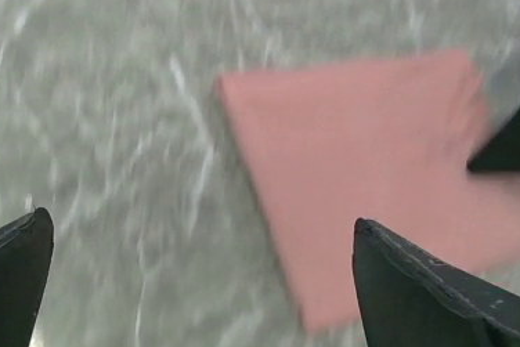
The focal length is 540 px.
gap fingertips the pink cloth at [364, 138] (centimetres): 35.7
